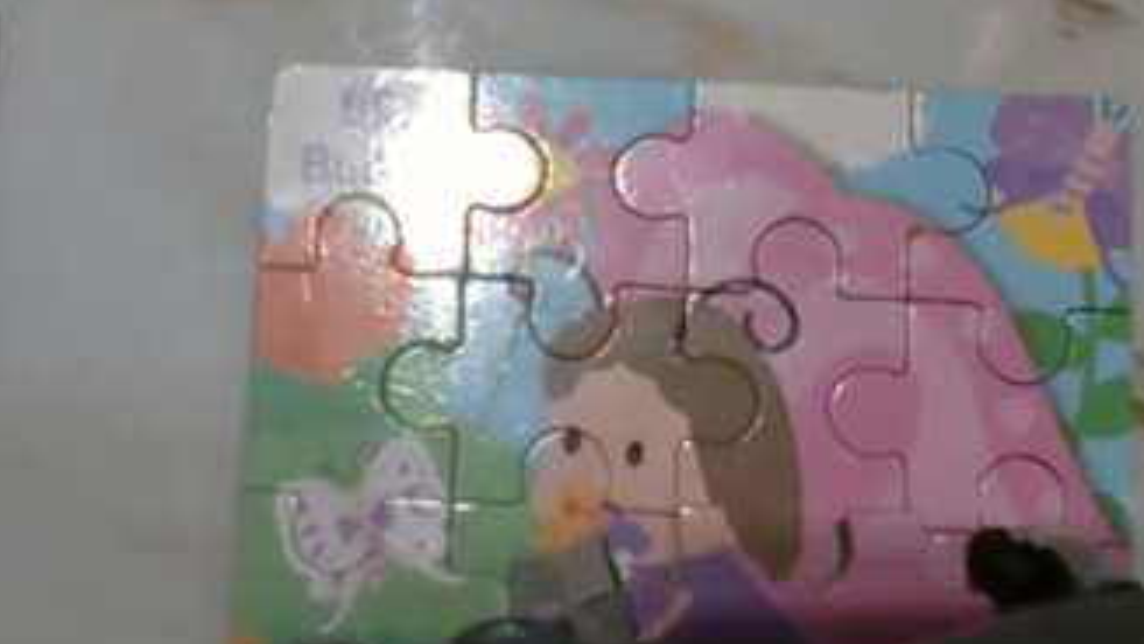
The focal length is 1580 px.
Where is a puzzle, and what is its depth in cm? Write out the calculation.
Pixel: (687, 323)
Edges: (253, 369), (1130, 406)
Size in pixels = √((1130 - 253)² + (406 - 369)²) = 878 px
Physical size ≈ 12.0 cm
Depth = focal length · physical size / size in pixels = 1580 · 12.0 / 878 = 21.6 cm
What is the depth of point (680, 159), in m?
0.22
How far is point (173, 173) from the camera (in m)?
0.23
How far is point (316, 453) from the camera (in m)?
0.22
